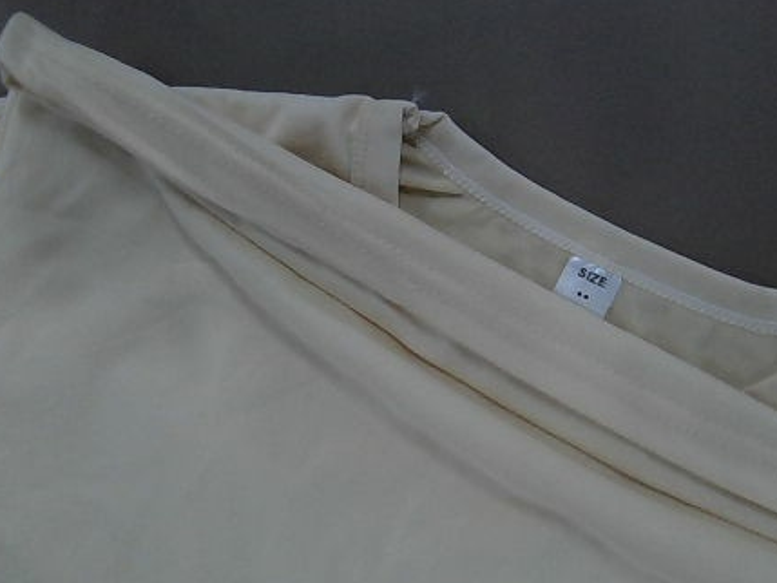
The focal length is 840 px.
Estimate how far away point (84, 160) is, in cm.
31.3
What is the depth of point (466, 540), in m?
0.315
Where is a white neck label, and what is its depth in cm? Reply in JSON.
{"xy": [589, 285], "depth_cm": 29.3}
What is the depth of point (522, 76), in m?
0.293
